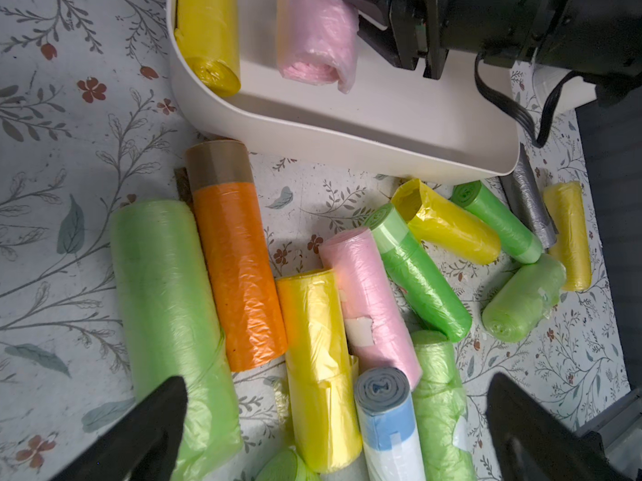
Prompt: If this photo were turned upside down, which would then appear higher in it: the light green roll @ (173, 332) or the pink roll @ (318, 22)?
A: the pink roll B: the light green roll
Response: B: the light green roll

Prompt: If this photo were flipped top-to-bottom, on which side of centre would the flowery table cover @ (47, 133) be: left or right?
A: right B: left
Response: B: left

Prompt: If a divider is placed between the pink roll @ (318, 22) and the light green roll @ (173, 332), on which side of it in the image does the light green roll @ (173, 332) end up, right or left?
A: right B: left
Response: B: left

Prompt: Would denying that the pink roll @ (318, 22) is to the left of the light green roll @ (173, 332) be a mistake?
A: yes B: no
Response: B: no

